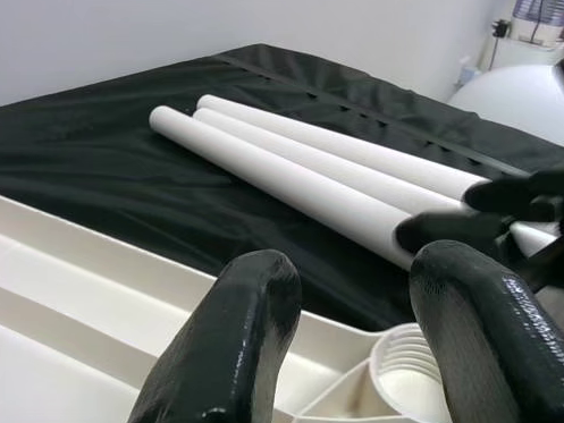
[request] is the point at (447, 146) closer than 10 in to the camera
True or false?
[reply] False.
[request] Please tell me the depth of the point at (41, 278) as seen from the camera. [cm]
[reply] 24.4 cm.
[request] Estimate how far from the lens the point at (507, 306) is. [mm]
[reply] 64 mm.
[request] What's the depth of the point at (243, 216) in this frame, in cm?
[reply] 31.6 cm.
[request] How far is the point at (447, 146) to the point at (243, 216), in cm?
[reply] 23.9 cm.
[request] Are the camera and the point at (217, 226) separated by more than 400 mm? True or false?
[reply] False.
